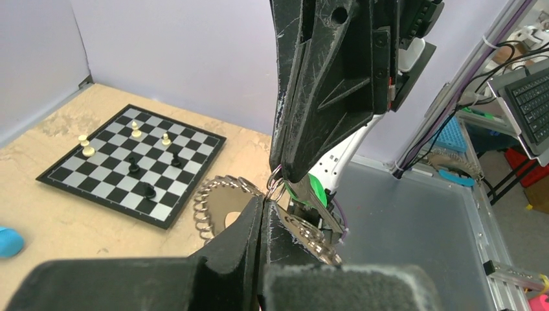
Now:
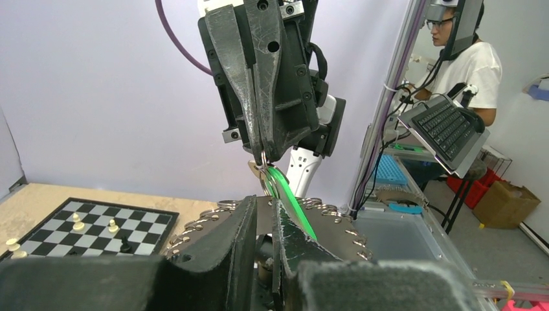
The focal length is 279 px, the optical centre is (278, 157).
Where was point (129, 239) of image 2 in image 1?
[179, 155]
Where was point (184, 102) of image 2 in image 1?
[246, 22]
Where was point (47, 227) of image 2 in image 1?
[110, 129]
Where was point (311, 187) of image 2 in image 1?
[362, 137]
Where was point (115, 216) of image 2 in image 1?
[168, 130]
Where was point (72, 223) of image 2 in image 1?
[130, 130]
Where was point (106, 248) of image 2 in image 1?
[159, 159]
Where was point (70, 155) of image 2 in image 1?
[130, 62]
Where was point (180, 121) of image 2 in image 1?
[239, 43]
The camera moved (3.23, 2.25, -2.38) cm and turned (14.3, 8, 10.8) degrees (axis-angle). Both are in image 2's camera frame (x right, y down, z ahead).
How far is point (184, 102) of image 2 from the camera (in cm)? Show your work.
Same point in image 1: (246, 22)
Lens distortion: small
With the camera's turn undone = (246, 22) rotated by (-14.3, -8, -10.8) degrees = (192, 108)
Disparity in x = 192 − 184 = 8 px, too small to triangulate
Depth ≈ 75.5 cm
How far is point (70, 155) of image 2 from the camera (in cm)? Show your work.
Same point in image 1: (130, 62)
Lens distortion: small
With the camera's turn undone = (130, 62) rotated by (-14.3, -8, -10.8) degrees = (74, 164)
Disparity in y = 164 − 155 = 9 px, too small to triangulate
Depth ≈ 83.5 cm
